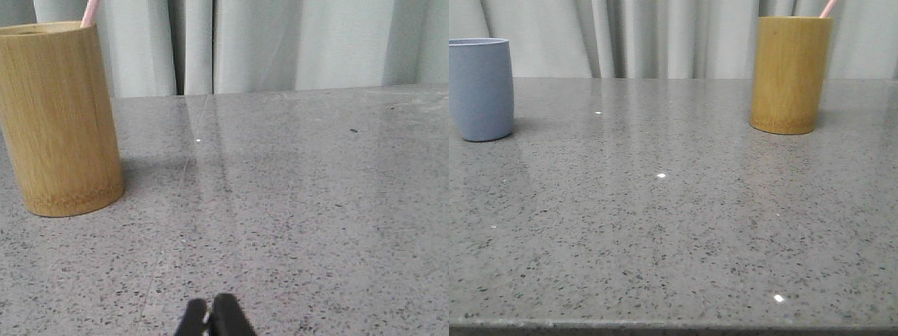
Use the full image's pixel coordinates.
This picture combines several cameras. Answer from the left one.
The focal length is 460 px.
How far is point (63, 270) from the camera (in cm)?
28.0
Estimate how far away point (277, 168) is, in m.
0.403
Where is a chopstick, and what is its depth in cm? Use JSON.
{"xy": [91, 6], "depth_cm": 31.3}
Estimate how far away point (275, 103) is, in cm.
59.4
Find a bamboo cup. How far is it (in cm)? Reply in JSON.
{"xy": [56, 119], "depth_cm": 30.7}
